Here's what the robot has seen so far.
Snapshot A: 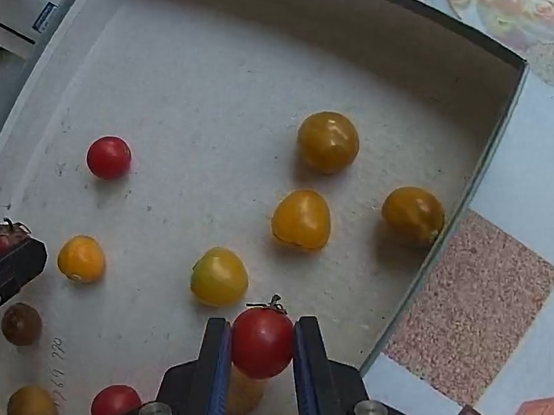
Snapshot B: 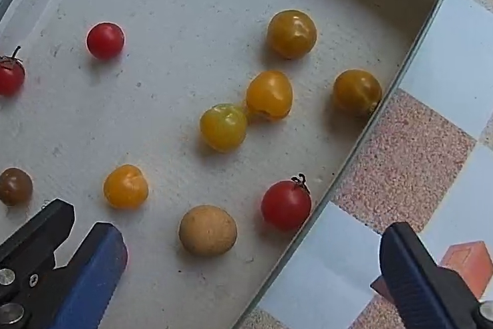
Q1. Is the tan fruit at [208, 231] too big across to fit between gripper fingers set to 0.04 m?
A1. no

